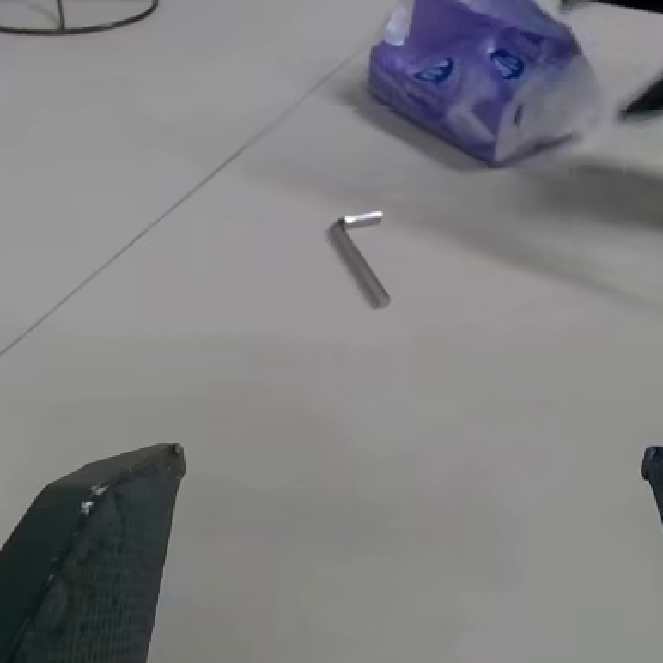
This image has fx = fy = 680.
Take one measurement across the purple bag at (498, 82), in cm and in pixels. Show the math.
Actual size ≈ 13.5 cm
Edge pixels: (370, 82), (595, 82)
Apparent size = 595 − 370 = 225 px
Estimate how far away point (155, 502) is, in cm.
9.0
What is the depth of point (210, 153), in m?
0.370
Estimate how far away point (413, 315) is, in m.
0.283
